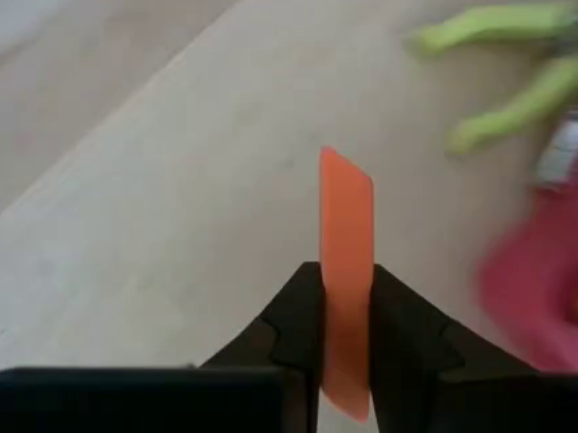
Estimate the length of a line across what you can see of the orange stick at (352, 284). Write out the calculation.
Physical size ≈ 1.0 cm
Opposite edges: (323, 284), (372, 284)
Size in the image = 372 - 323 = 49 px
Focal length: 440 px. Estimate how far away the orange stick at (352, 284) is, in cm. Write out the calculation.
Depth = focal length · physical size / size in the image = 440 · 1.0 / 49 = 9.0 cm
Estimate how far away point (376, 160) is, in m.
0.221
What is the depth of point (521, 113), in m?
0.213
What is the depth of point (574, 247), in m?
0.240
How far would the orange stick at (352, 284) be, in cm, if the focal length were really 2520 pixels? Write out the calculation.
Depth = focal length · physical size / size in the image = 2520 · 1.0 / 49 = 51.4 cm
